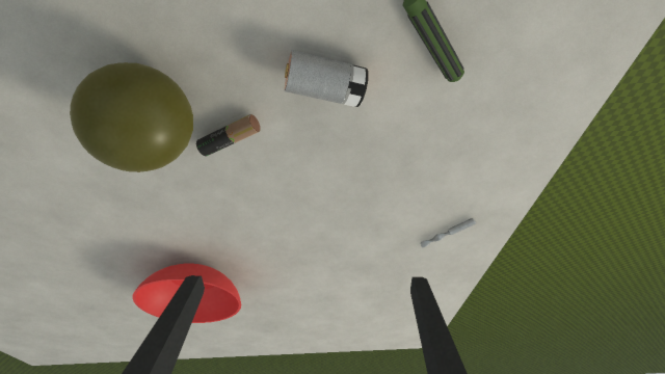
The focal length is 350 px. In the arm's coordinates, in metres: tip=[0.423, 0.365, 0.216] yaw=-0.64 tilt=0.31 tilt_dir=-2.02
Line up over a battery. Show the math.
Battery: pixel (325, 79)
Going straight down, the gripper lands at: (306, 42)
Gap right in the image ≈ 0.010 m
Gap up in the image ≈ -0.012 m
Image right, in the arm's axes = (cos(yaw), sin(yaw)) = (cos(-0.64), sin(-0.64)) = (0.802, -0.597)
Image up, in the arm's axes = (-sin(yaw), cos(yaw)) = (0.597, 0.802)
Move = gap right × image right + gap up × image up = 0.010 × (0.802, -0.597) + (-0.012) × (0.597, 0.802) = (0.001, -0.016) m
New position = tip + move = (0.423, 0.365) + (0.001, -0.016) = (0.424, 0.349) m
Distance to move = √(0.001² + (-0.016)²) = 0.016 m
Lined up to begin with (within 0.02 m)? 0.016 < 0.02, so yes
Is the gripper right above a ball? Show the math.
Ball: pixel (131, 116)
Going straight down, the gripper lands at: (306, 42)
Gap right in the image ≈ -0.096 m
Gap up in the image ≈ -0.010 m
Image right, in the arm's axes = (cos(yaw), sin(yaw)) = (cos(-0.64), sin(-0.64)) = (0.802, -0.597)
Image up, in the arm's axes = (-sin(yaw), cos(yaw)) = (0.597, 0.802)
Move = gap right × image right + gap up × image up = -0.096 × (0.802, -0.597) + (-0.010) × (0.597, 0.802) = (-0.083, 0.049) m
New position = tip + move = (0.423, 0.365) + (-0.083, 0.049) = (0.340, 0.414) m
Distance to move = √((-0.083)² + 0.049²) = 0.096 m
Lined up (within 0.02 m)? 0.096 ≥ 0.02, so no
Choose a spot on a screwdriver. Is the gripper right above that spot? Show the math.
Screwdriver: pixel (434, 38)
Going straight down, the gripper lands at: (306, 42)
Gap right in the image ≈ 0.078 m
Gap up in the image ≈ 0.006 m
Image right, in the arm's axes = (cos(yaw), sin(yaw)) = (cos(-0.64), sin(-0.64)) = (0.802, -0.597)
Image up, in the arm's axes = (-sin(yaw), cos(yaw)) = (0.597, 0.802)
Move = gap right × image right + gap up × image up = 0.078 × (0.802, -0.597) + 0.006 × (0.597, 0.802) = (0.066, -0.042) m
New position = tip + move = (0.423, 0.365) + (0.066, -0.042) = (0.489, 0.323) m
Distance to move = √(0.066² + (-0.042)²) = 0.078 m
Lined up (within 0.02 m)? 0.078 ≥ 0.02, so no
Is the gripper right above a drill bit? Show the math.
Drill bit: pixel (450, 232)
Going straight down, the gripper lands at: (306, 42)
Gap right in the image ≈ 0.142 m
Gap up in the image ≈ -0.213 m
Image right, in the arm's axes = (cos(yaw), sin(yaw)) = (cos(-0.64), sin(-0.64)) = (0.802, -0.597)
Image up, in the arm's axes = (-sin(yaw), cos(yaw)) = (0.597, 0.802)
Move = gap right × image right + gap up × image up = 0.142 × (0.802, -0.597) + (-0.213) × (0.597, 0.802) = (-0.013, -0.256) m
New position = tip + move = (0.423, 0.365) + (-0.013, -0.256) = (0.410, 0.109) m
Distance to move = √((-0.013)² + (-0.256)²) = 0.256 m
Lined up (within 0.02 m)? 0.256 ≥ 0.02, so no
